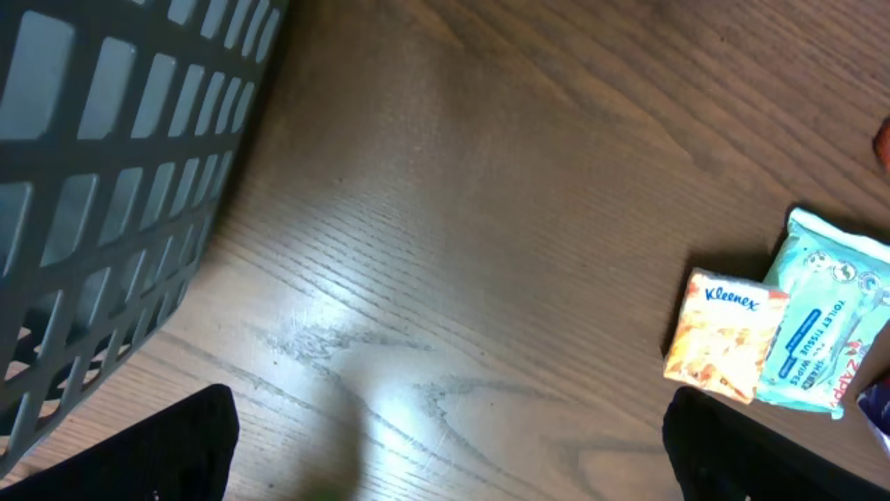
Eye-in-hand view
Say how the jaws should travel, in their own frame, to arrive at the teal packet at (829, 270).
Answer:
right by 0.237 m / down by 0.061 m / forward by 0.174 m
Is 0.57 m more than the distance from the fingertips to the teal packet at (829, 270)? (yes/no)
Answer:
yes
